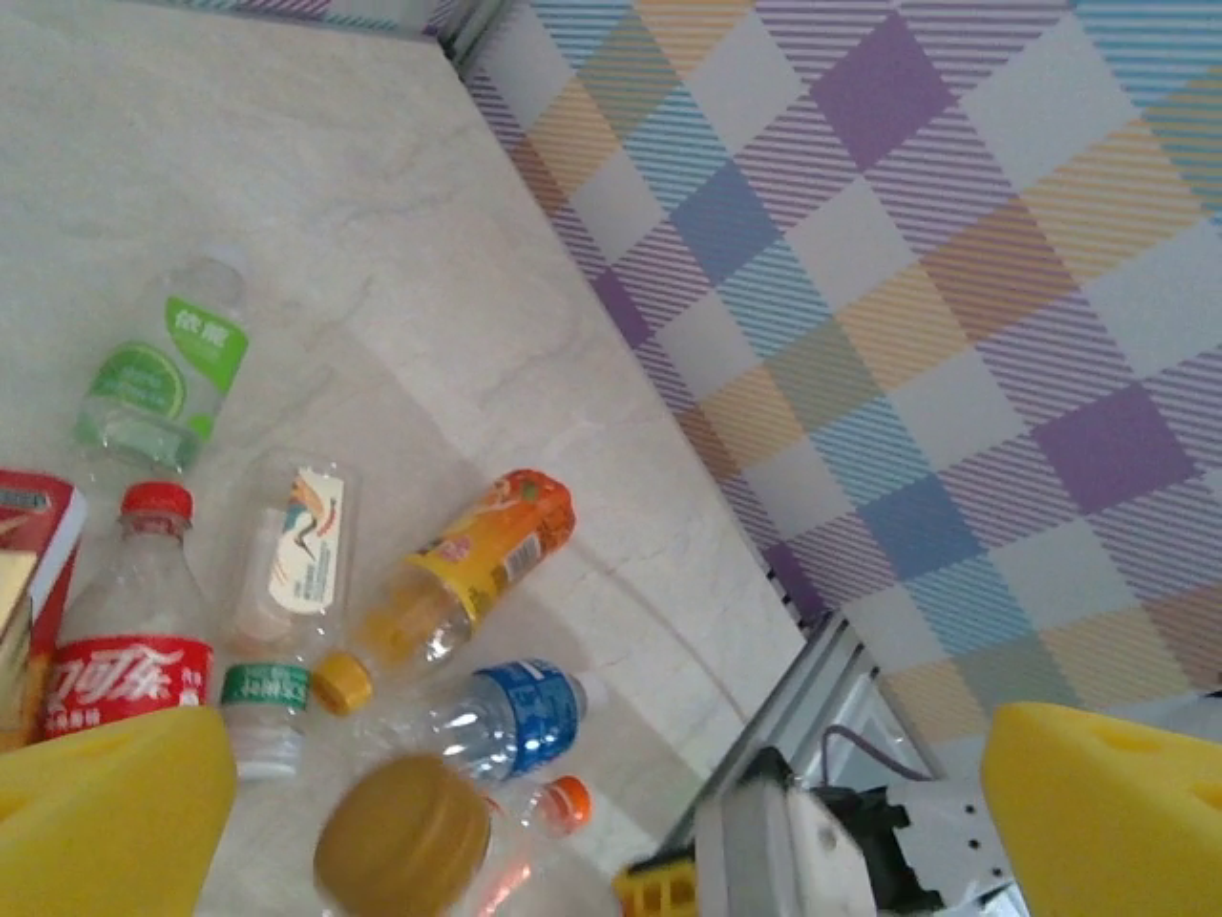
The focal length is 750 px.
> Tell me how far into the scene the red-labelled bottle at column 134, row 654 sits, measured from the camera. Answer in millimetres.
309 mm
> I'd like to know the width of the cap at column 340, row 682. Answer in millimetres.
31 mm
> Please report the distance between the lens and the orange label at column 520, row 524. Answer in millimetres.
476 mm
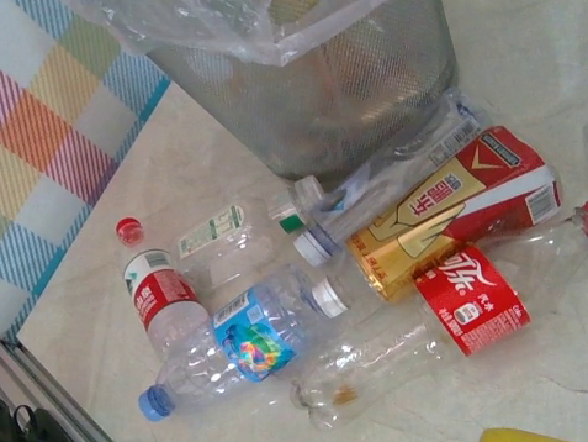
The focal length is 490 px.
> Tell me how far into the scene the red label at column 467, row 294 sits, measured from the camera. Answer in millimetres.
302 mm
> I'd like to know the width of the red label at column 467, row 294. Answer in millimetres.
45 mm
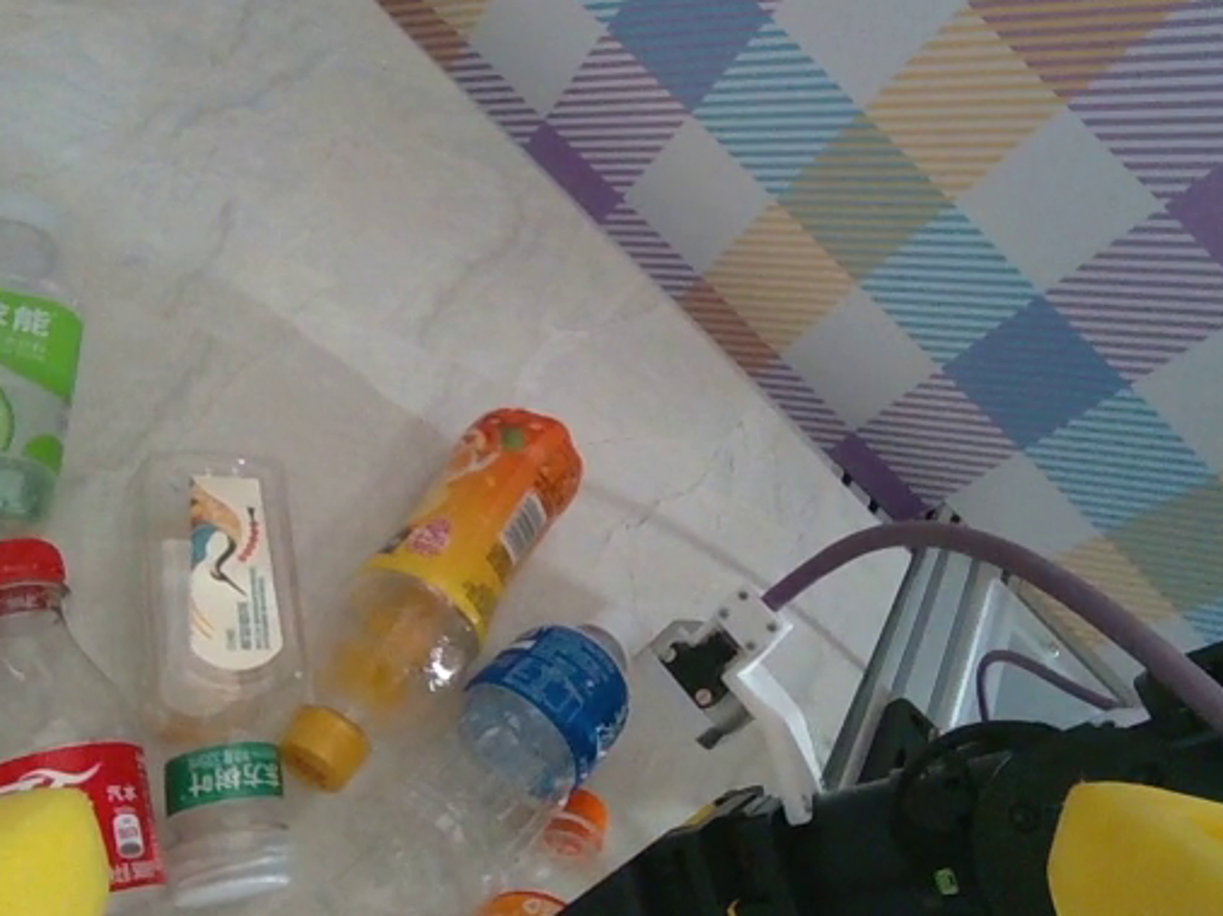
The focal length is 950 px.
> Tell me how far into the scene the orange juice bottle at column 424, row 598 sits, measured from the camera. Answer in millimetres.
389 mm
